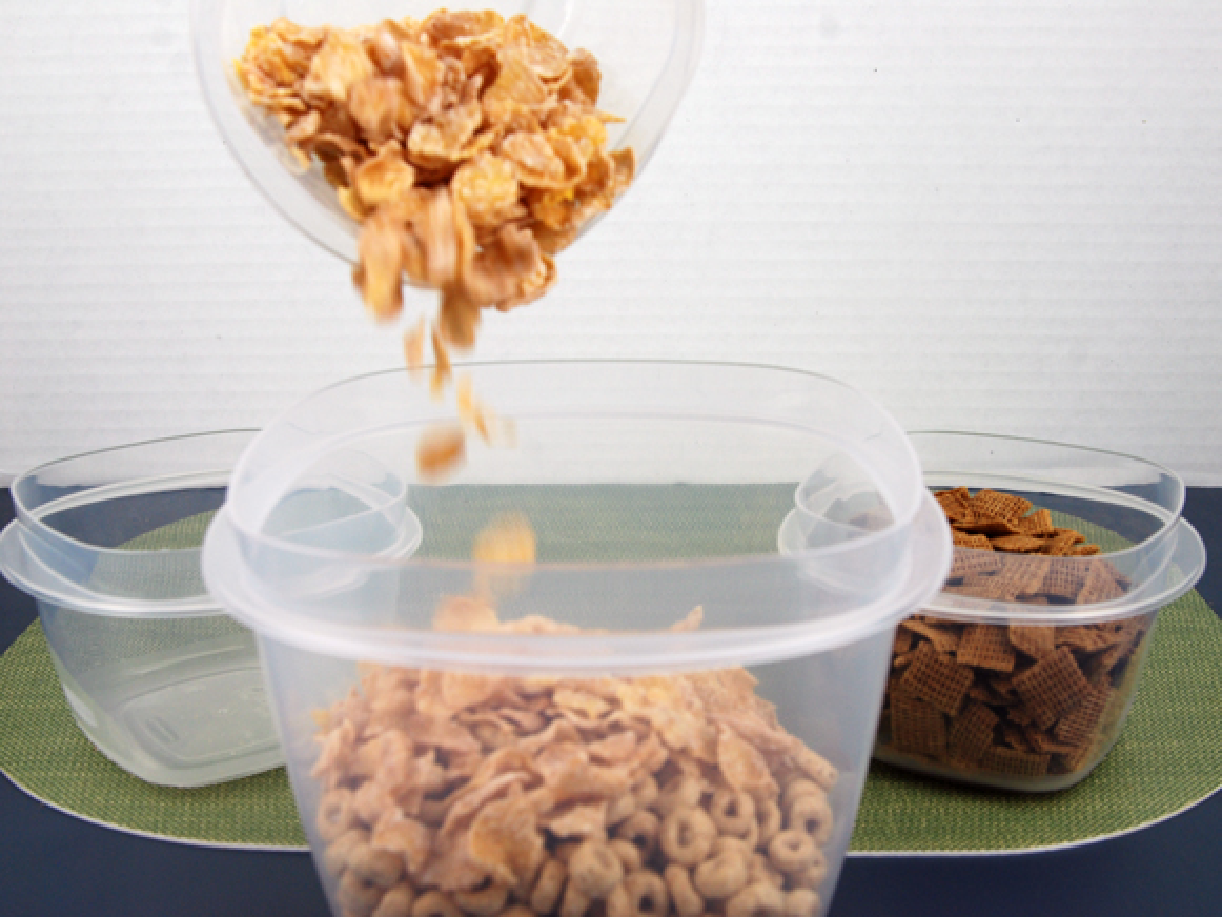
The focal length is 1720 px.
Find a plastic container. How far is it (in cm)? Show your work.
Pixel: (1035, 619)
Edges: (960, 779), (1115, 455)
Size in the image = √((1115 − 960)² + (779 − 455)²) = 359 px
Actual size ≈ 13.5 cm
Distance from the camera = focal length × actual size / size in the image = 1720 × 13.5 / 359 = 64.7 cm
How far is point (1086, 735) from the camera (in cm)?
64.7
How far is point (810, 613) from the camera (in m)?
0.52
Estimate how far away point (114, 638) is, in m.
0.67
